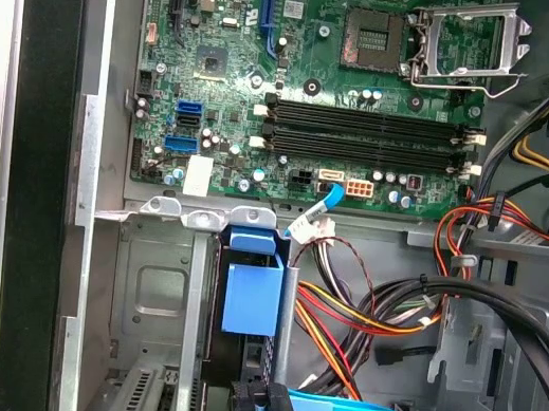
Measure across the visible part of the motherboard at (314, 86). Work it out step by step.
Physical size ≈ 24.4 cm
Edge pixels: (137, 71), (483, 102)
Size in pixels = √((483 - 137)² + (102 - 71)²) = 347 px
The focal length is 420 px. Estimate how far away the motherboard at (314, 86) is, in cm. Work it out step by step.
Distance from the camera = focal length × physical size / size in pixels = 420 × 24.4 / 347 = 29.5 cm
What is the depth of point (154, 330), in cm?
31.3
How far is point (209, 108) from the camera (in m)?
0.290
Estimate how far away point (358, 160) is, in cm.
29.2
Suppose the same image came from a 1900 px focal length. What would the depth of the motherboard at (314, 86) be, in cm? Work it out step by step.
Distance from the camera = focal length × physical size / size in pixels = 1900 × 24.4 / 347 = 133.6 cm
